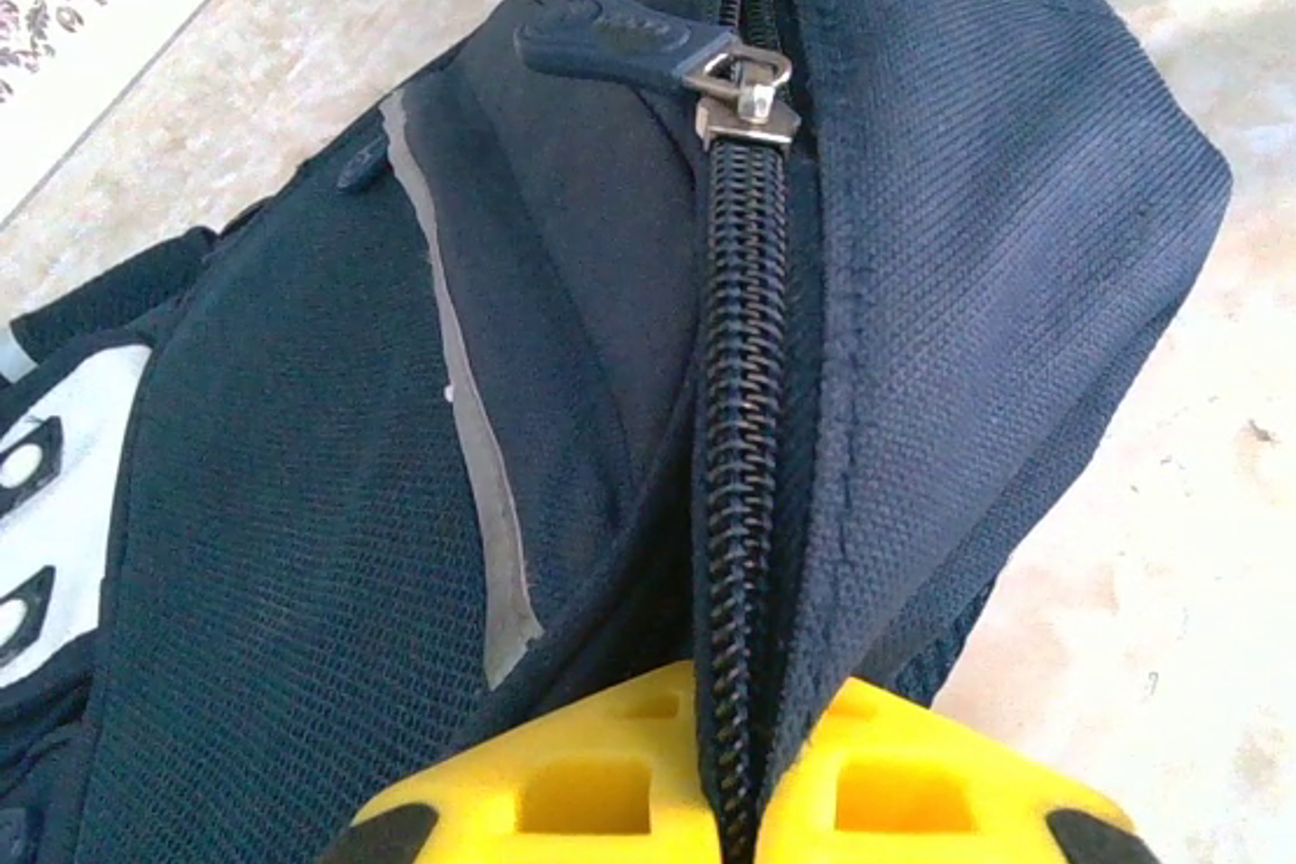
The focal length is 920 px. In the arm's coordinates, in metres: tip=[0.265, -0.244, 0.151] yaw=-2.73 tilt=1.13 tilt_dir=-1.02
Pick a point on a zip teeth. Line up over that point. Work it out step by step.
Zip teeth: pixel (746, 419)
Spot straight below the gripper: (739, 712)
Offset right in the picture ≈ 0.010 m
Offset up in the picture ≈ 0.012 m
Picture right, in the arm's axes = (cos(yaw), sin(yaw)) = (cos(-2.73), sin(-2.73)) = (-0.916, -0.400)
Picture up, in the arm's axes = (-sin(yaw), cos(yaw)) = (0.400, -0.916)
Move = offset right * picture right + offset up * picture up = 0.010 * (-0.916, -0.400) + 0.012 * (0.400, -0.916) = (-0.004, -0.015) m
Target = tip + move = (0.265, -0.244) + (-0.004, -0.015) = (0.261, -0.259) m
Length of the move = sqrt((-0.004)^2 + (-0.015)^2) = 0.016 m
Lined up to begin with (within 0.02 m)? 0.016 < 0.02, so yes
